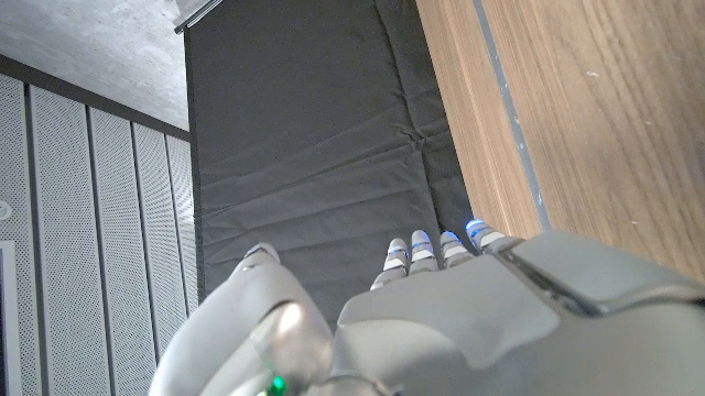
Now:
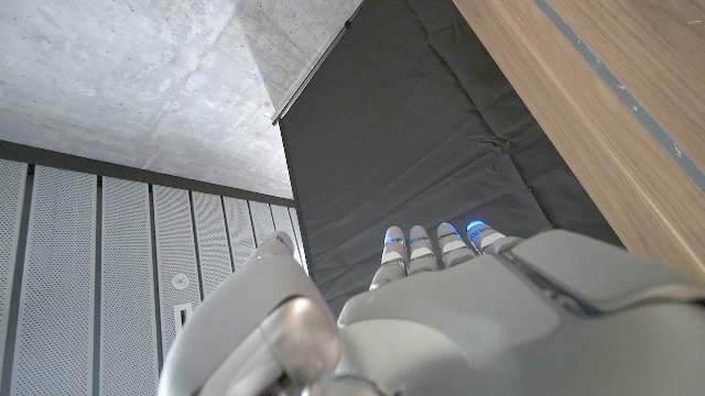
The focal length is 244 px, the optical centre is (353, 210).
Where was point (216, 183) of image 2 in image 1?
[78, 84]
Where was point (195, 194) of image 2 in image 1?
[37, 91]
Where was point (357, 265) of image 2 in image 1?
[254, 231]
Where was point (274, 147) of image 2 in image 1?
[176, 64]
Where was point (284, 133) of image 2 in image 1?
[189, 49]
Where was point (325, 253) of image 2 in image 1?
[219, 210]
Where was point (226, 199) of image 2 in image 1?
[95, 112]
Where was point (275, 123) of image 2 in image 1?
[179, 31]
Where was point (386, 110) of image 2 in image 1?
[316, 64]
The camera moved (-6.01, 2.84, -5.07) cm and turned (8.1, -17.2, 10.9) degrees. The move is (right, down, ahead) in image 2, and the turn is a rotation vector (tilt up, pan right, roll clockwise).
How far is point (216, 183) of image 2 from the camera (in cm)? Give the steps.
In image 1: (78, 84)
Lens distortion: small, but non-square pixels can throw off triangulation
Depth by eye: about 163.3 cm
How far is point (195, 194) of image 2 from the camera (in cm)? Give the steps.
In image 1: (37, 91)
Lens distortion: small, but non-square pixels can throw off triangulation
Depth by eye: about 150.1 cm
